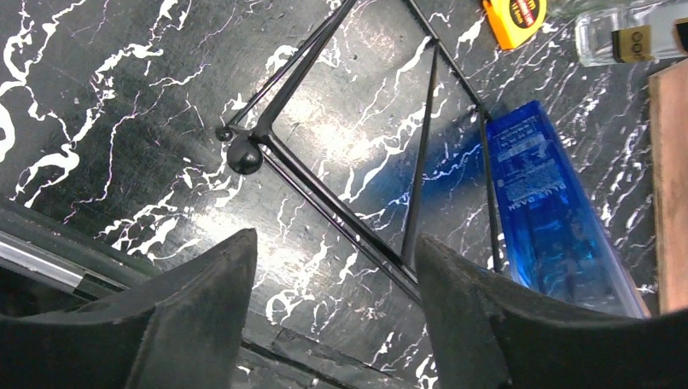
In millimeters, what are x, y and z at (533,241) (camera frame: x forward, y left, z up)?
(277, -142, -36)

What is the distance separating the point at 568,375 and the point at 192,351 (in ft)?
0.248

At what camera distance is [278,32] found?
30.4 cm

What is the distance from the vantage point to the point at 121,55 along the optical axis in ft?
0.882

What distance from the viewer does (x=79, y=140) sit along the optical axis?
27.0 centimetres

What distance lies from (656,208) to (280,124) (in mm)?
546

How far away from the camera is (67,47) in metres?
0.256

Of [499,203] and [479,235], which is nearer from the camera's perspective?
[499,203]

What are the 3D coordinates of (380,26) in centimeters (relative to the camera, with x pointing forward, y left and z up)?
(33.4, -3.3, 15.2)

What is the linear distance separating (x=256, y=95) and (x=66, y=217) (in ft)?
0.573

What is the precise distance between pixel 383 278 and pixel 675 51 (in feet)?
1.135

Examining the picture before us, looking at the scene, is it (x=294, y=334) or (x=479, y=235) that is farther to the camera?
(x=479, y=235)

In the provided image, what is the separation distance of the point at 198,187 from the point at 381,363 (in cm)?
27.7

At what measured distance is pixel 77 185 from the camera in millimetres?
275

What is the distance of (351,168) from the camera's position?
1.153 feet

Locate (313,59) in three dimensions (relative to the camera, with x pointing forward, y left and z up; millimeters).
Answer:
(319, 26, 117)

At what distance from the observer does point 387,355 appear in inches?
16.22

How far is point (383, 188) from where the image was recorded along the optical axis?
0.368m

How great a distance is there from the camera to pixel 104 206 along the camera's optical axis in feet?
0.934

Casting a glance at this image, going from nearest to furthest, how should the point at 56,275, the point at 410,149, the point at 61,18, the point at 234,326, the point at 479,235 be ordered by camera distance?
1. the point at 234,326
2. the point at 61,18
3. the point at 56,275
4. the point at 410,149
5. the point at 479,235

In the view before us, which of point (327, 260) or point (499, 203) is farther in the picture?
point (327, 260)

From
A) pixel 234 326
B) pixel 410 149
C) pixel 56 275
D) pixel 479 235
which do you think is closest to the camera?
pixel 234 326

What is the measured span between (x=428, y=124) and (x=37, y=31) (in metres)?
0.320
